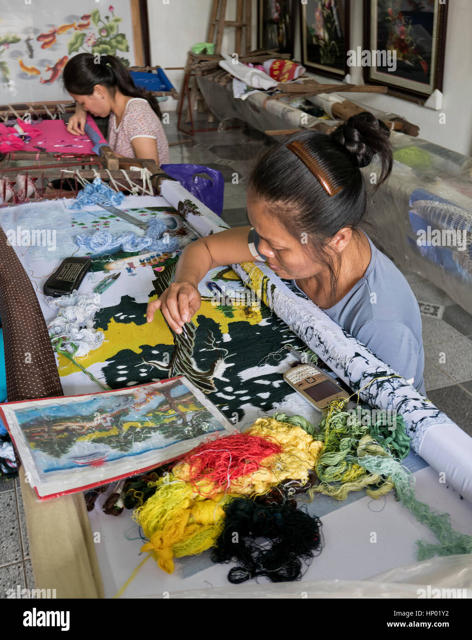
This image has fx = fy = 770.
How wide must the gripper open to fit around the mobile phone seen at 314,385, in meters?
I'd estimate 0.05 meters.
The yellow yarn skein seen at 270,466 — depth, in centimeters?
Roughly 94 centimeters from the viewpoint.
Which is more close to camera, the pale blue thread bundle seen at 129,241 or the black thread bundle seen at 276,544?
The black thread bundle is closer to the camera.
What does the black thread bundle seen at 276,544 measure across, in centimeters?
Approximately 12 centimeters.
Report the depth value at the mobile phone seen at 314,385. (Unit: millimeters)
Around 1107 millimeters.
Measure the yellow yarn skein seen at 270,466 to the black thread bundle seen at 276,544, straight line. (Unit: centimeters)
Around 10 centimeters.
